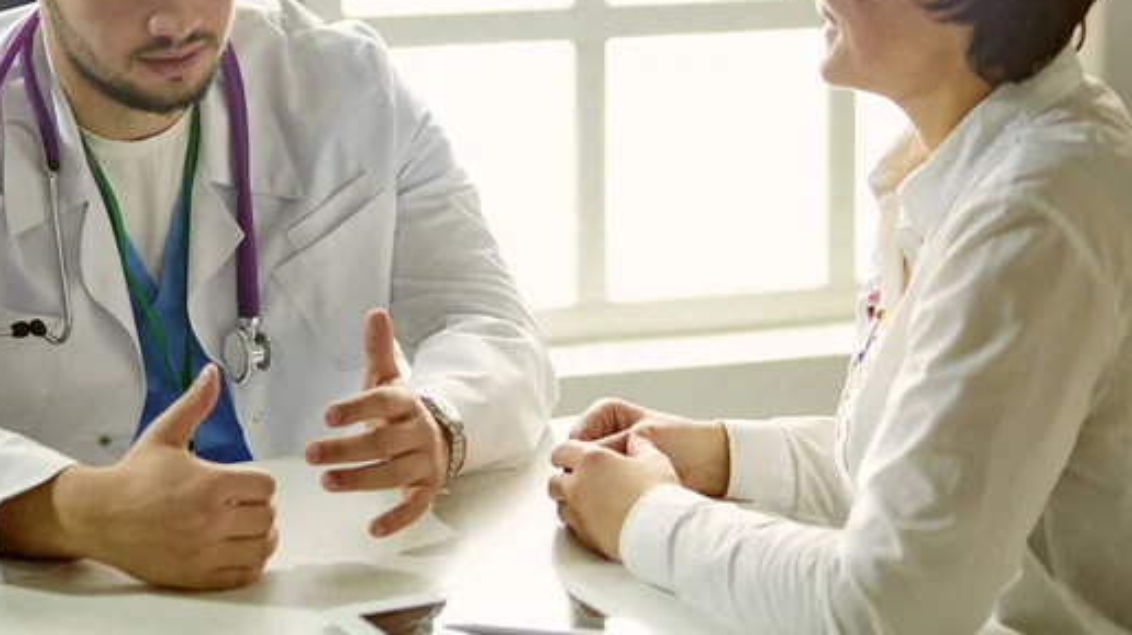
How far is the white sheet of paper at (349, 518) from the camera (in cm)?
185.9
